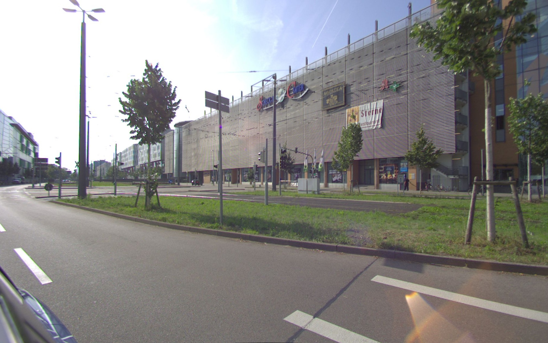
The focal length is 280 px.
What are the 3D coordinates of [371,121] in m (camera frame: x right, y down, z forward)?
(15.62, -7.35, 43.58)

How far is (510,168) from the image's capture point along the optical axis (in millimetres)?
34499

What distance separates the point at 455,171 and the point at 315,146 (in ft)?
74.8

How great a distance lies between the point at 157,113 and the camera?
11.4 metres

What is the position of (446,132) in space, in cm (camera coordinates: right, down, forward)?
(2157, -450, 3477)

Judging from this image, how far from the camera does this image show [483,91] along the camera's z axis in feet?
17.6

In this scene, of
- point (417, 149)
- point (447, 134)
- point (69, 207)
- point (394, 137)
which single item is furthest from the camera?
point (394, 137)

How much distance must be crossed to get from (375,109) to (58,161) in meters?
39.3

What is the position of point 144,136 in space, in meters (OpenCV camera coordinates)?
(-5.22, -1.36, 11.86)

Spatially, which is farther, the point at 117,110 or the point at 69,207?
the point at 69,207

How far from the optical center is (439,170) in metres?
36.4

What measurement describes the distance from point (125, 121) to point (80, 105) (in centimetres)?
931

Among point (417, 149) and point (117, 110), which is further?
point (417, 149)

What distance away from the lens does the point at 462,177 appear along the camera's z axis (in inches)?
1378

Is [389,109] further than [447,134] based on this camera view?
Yes

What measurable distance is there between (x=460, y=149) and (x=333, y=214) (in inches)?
1371

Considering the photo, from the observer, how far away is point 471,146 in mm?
37792

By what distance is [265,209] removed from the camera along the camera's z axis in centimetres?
1292

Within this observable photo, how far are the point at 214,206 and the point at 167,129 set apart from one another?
4.15 m

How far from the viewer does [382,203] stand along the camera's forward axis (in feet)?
56.5

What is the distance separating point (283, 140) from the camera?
62.2m

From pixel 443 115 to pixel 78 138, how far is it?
38.0m

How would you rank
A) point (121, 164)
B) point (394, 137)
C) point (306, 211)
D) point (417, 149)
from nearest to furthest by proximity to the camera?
1. point (306, 211)
2. point (121, 164)
3. point (417, 149)
4. point (394, 137)
